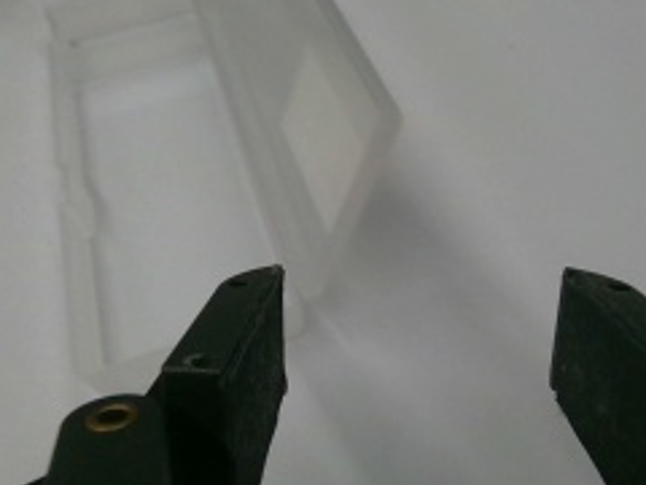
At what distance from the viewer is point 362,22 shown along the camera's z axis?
0.977 feet

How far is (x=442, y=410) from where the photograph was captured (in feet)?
0.577

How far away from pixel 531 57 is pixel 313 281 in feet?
0.524

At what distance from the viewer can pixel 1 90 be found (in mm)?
297

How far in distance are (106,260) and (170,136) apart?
6.6 centimetres

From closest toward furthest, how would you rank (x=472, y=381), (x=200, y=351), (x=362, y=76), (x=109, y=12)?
(x=200, y=351) < (x=362, y=76) < (x=472, y=381) < (x=109, y=12)

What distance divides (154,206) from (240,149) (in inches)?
1.70

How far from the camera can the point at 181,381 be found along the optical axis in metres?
0.070

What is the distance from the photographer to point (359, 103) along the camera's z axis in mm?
155

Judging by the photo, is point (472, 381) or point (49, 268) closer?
point (472, 381)

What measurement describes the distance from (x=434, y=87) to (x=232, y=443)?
22.2cm

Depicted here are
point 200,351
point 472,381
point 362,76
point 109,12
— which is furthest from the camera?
point 109,12

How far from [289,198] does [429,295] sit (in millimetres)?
59

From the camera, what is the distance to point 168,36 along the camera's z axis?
309mm

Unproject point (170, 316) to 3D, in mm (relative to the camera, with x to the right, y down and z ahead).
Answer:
(-53, 26, 208)

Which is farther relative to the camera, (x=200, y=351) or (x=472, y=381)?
(x=472, y=381)

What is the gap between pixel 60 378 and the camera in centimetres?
19.9

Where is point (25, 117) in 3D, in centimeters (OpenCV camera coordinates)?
(-13.7, -5.8, 28.3)

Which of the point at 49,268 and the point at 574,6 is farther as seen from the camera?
the point at 574,6

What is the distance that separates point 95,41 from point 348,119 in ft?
0.684

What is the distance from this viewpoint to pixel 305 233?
19.2cm

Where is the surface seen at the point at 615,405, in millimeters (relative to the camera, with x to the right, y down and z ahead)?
(41, 23, 79)

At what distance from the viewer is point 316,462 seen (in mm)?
172
